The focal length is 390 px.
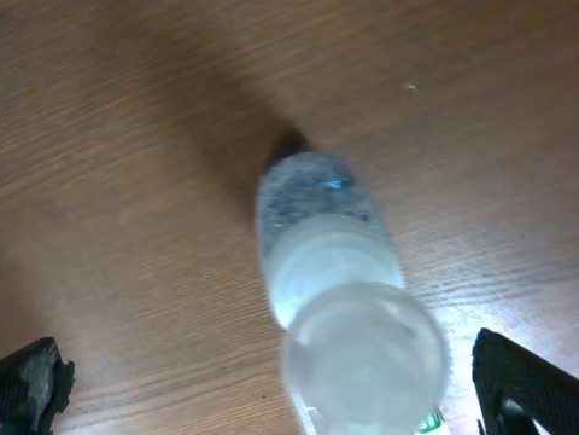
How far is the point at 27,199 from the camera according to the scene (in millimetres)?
232

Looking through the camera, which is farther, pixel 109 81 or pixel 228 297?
pixel 228 297

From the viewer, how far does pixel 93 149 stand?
0.748 feet

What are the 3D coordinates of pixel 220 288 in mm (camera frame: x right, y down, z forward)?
(-45, 46, 252)

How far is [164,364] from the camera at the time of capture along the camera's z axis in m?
0.262

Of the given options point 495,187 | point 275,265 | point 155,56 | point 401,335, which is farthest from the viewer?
point 495,187

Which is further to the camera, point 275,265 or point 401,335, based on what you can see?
point 275,265

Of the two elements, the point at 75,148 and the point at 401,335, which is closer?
the point at 401,335

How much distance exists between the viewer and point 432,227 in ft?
0.818

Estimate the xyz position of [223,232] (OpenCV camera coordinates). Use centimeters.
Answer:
(-4.2, 0.9, 24.4)

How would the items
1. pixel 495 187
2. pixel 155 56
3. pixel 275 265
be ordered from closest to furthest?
1. pixel 275 265
2. pixel 155 56
3. pixel 495 187

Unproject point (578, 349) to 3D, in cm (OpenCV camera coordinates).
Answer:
(18.7, 8.6, 27.3)

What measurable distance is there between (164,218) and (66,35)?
0.393 ft

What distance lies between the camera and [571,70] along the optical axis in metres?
0.233

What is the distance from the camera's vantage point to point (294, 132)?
23.2 centimetres

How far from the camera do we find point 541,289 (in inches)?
10.33

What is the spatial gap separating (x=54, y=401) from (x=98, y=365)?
199mm

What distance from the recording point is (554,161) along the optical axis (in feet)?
0.802

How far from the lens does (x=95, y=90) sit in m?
0.220

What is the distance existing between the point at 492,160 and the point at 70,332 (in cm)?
29.2

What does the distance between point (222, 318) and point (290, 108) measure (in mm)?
140

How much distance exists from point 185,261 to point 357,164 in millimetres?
123

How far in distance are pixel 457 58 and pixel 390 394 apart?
202 mm
